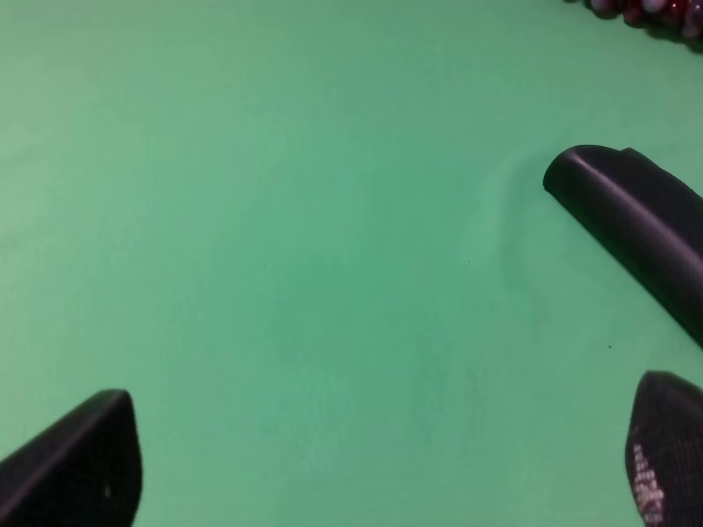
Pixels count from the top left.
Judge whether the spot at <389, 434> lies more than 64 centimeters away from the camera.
No.
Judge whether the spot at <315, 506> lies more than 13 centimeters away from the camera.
Yes.
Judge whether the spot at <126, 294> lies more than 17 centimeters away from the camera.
Yes.
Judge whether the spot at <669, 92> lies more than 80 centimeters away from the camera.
No.
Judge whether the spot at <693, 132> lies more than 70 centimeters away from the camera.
No.
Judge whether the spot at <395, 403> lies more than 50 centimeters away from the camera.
No.
